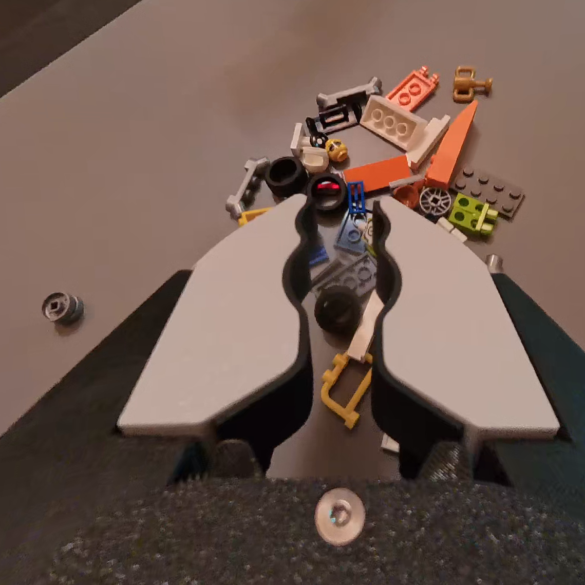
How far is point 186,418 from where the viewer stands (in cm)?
6.9

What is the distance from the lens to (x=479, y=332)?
0.253 ft

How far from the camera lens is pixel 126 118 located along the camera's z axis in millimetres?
249

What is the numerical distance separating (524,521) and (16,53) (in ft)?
1.206

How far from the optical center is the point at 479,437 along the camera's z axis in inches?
2.48

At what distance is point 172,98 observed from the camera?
0.245 metres

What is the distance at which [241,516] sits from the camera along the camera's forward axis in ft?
0.179

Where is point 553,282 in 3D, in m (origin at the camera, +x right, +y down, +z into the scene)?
(0.117, -0.005, 0.170)

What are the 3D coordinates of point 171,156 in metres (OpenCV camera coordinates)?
(-0.066, -0.078, 0.235)

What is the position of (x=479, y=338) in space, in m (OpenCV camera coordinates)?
(0.036, 0.008, 0.076)

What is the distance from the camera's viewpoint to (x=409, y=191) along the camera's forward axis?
0.190 m

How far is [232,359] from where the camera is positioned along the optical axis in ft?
0.253

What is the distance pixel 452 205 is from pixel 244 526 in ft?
0.568

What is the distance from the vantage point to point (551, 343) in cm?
7.4

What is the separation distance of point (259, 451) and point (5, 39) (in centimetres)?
34.9
